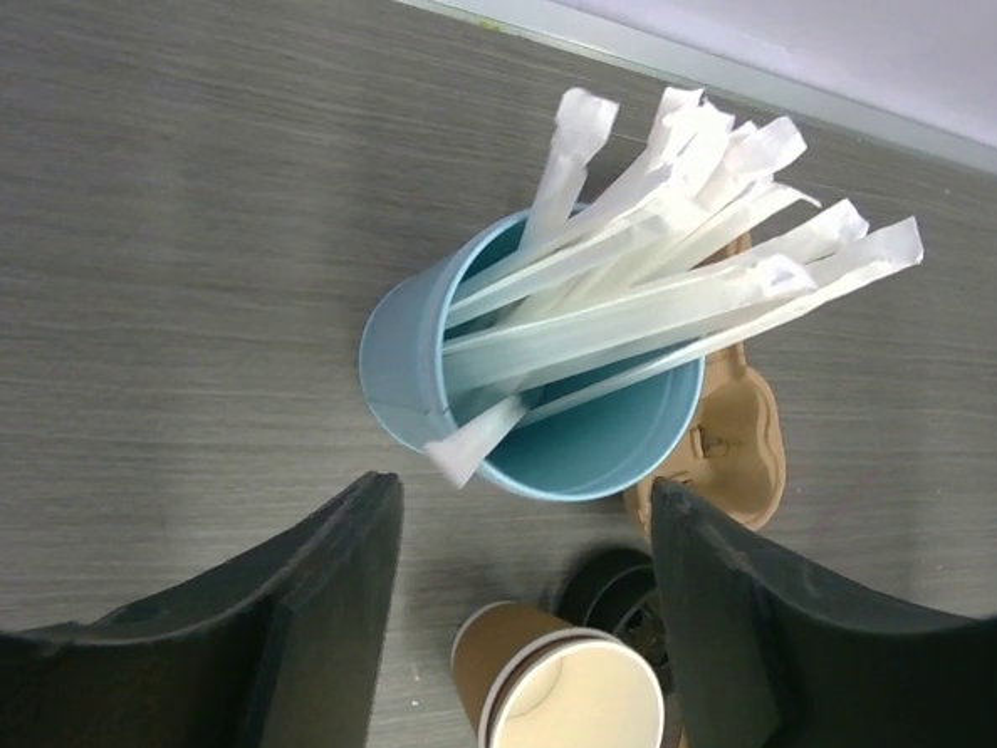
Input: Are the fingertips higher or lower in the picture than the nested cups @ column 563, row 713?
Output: In the picture, the fingertips appear higher than the nested cups @ column 563, row 713.
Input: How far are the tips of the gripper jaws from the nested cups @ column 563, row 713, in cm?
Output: My estimate: 18.5 centimetres.
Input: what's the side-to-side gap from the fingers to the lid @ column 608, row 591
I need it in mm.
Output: Just about 44 millimetres right.
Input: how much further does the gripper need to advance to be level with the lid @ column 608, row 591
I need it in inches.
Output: Approximately 3.1 inches.
